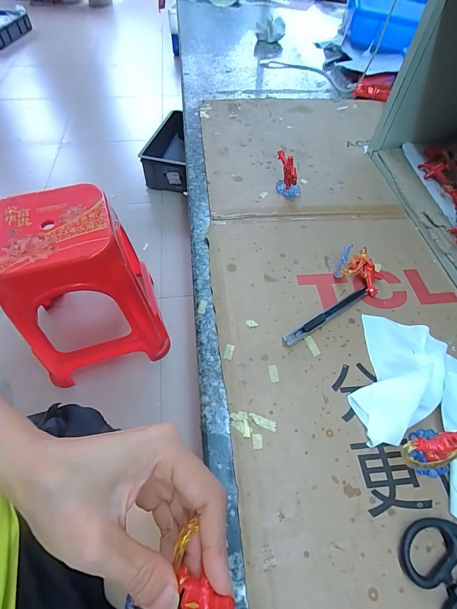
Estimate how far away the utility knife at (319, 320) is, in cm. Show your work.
Edges: (284, 343), (366, 291)
Real span across the view ≈ 10.1 cm
Span in the image = √((366 − 284)² + (343 − 291)²) = 97 px
Focal length ≈ 300 px
Depth = focal length × real span / span in the image = 300 × 10.1 / 97 = 31.2 cm
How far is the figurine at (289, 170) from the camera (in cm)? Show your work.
Edges: (279, 149), (290, 198)
Real span across the view ≈ 6.8 cm
Span in the image = √((290 − 279)² + (198 − 149)²) = 50 px
Depth = focal length × real span / span in the image = 300 × 6.8 / 50 = 40.8 cm
